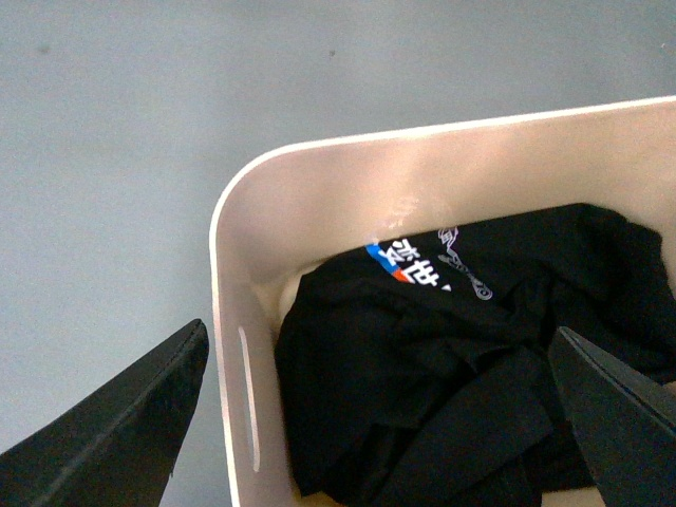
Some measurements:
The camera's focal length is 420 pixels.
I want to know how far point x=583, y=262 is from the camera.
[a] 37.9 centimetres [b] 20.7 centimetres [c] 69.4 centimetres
[a] 37.9 centimetres
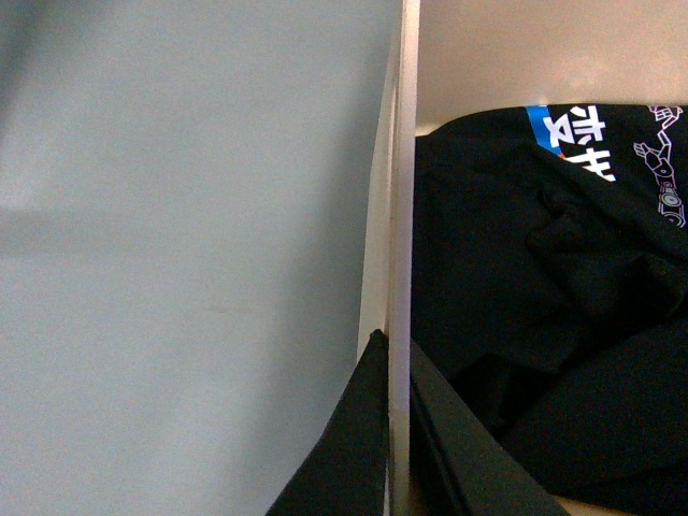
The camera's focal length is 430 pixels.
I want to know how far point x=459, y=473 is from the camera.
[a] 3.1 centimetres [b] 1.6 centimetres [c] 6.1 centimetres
[c] 6.1 centimetres
